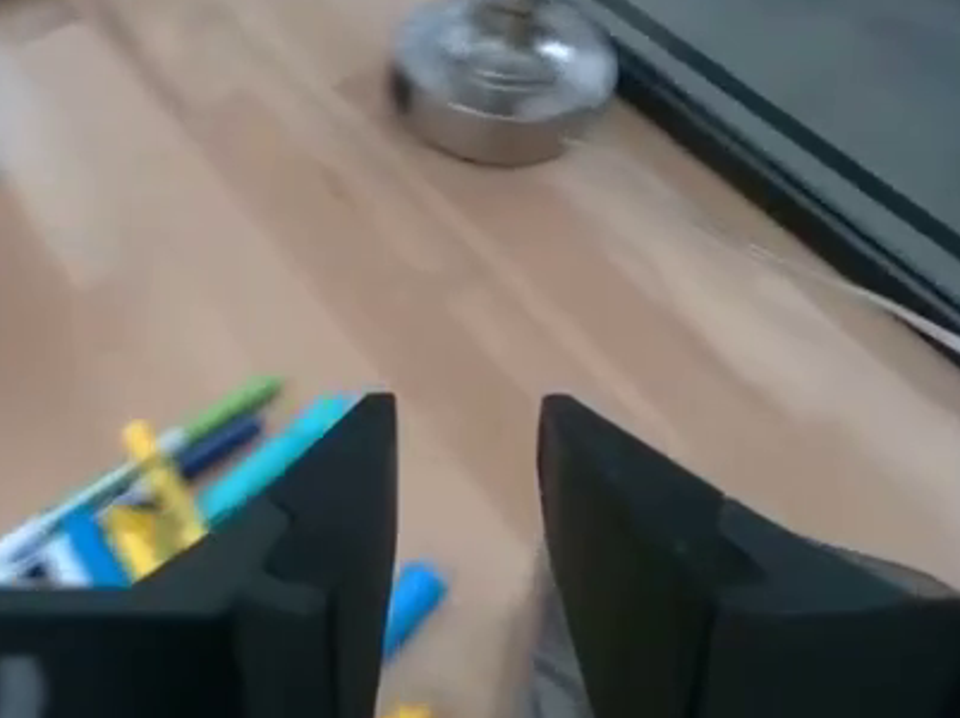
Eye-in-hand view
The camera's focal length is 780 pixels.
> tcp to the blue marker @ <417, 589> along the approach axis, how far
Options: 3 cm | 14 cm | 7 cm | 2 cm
14 cm
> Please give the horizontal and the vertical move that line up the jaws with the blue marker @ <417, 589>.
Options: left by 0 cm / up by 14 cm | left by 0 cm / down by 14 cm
left by 0 cm / down by 14 cm
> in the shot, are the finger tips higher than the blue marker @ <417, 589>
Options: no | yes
yes
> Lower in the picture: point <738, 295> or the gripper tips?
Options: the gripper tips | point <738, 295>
the gripper tips
